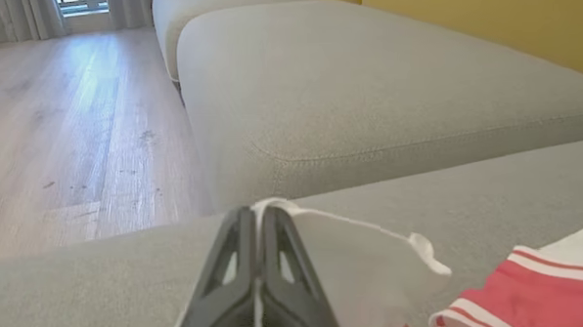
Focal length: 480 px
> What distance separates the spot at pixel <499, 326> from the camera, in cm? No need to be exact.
The z-distance from the camera to the spot at pixel <499, 326> is 20 cm.
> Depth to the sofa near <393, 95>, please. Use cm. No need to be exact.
The z-distance from the camera to the sofa near <393, 95> is 64 cm.
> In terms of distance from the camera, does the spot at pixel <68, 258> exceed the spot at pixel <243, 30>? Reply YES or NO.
NO
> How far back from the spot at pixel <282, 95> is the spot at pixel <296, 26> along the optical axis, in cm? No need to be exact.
With the spot at pixel <282, 95> set to zero depth, the spot at pixel <296, 26> sits at 37 cm.
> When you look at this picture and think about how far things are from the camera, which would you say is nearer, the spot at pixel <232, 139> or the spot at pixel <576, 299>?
In the comparison between the spot at pixel <232, 139> and the spot at pixel <576, 299>, the closer to the camera is the spot at pixel <576, 299>.
